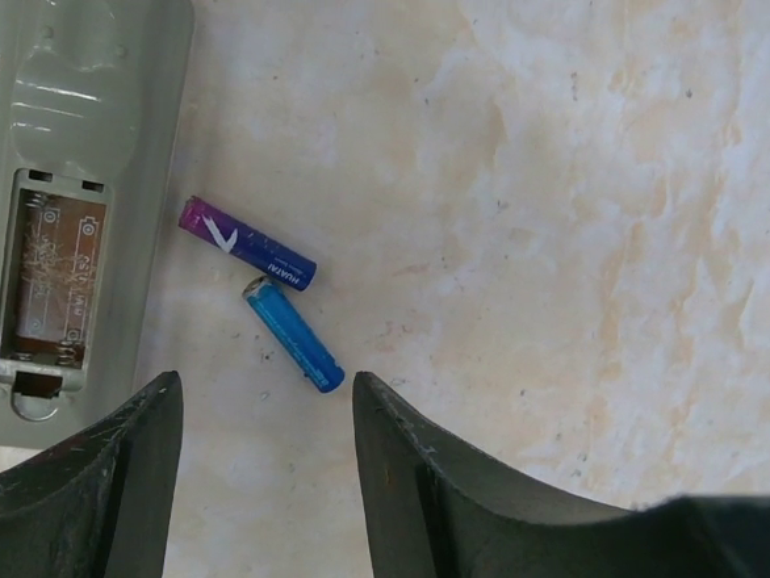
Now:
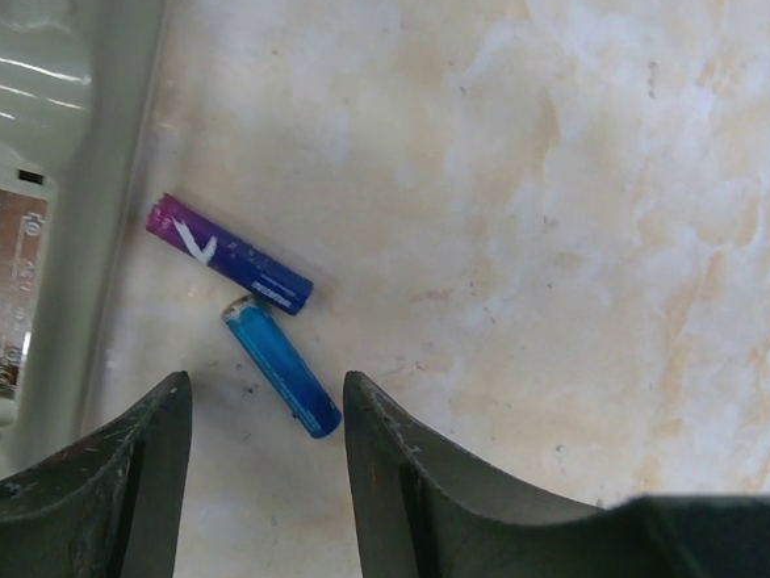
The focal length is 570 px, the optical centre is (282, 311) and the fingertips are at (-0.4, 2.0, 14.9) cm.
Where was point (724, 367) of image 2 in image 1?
[650, 316]
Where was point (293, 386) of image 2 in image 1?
[304, 350]
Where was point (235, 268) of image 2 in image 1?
[253, 254]
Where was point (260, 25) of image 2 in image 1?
[263, 56]
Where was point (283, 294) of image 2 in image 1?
[292, 273]
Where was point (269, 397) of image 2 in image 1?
[284, 361]
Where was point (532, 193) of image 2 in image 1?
[487, 182]
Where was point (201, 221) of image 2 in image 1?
[225, 217]
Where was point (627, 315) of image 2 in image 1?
[570, 278]
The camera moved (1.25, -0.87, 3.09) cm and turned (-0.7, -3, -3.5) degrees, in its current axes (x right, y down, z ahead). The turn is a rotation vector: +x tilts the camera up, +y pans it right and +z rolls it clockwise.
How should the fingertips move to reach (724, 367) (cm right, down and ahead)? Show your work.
Same point in image 1: (650, 316)
Lens distortion: small
Without the rotation = (650, 316) rotated by (0.7, 3, 3.5) degrees = (693, 333)
Disparity in y = 333 - 367 = -34 px
Pixels from centre = 333 - 311 = 22 px
Depth = (focal length * move down - pixels from centre * move ahead) / disparity = (570 * (-0.87) - 22 * 3.09) / (-34) = (-495.9 - 67.98) / (-34) = -563.88 / (-34) = 16.6 cm
Right of the camera ~ 13.1 cm
Down from the camera ~ 1.7 cm
Offset = (right, down, depth) - fingertips = (13.1, 1.7, 16.6) - (-0.4, 2.0, 14.9) = (13.5, -0.3, 1.7) cm
Between the fingers? no
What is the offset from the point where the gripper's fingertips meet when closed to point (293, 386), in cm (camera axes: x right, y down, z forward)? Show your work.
Same point in image 1: (304, 350)
Lens distortion: small
Without the rotation = (304, 350) rotated by (0.7, 3, 3.5) degrees = (332, 345)
Disparity in y = 345 - 386 = -41 px
Pixels from centre = 345 - 311 = 34 px
Depth = (focal length * move down - pixels from centre * move ahead) / disparity = (570 * (-0.87) - 34 * 3.09) / (-41) = (-495.9 - 105.06) / (-41) = -600.96 / (-41) = 14.7 cm
Right of the camera = (x - centre x) * depth / focal length = (293 - 282) * 14.7 / 570 = 0.3 cm
Down from the camera = (y - centre y) * depth / focal length = (386 - 311) * 14.7 / 570 = 1.9 cm
Offset = (right, down, depth) - fingertips = (0.3, 1.9, 14.7) - (-0.4, 2.0, 14.9) = (0.7, -0.1, -0.2) cm
Between the fingers? yes
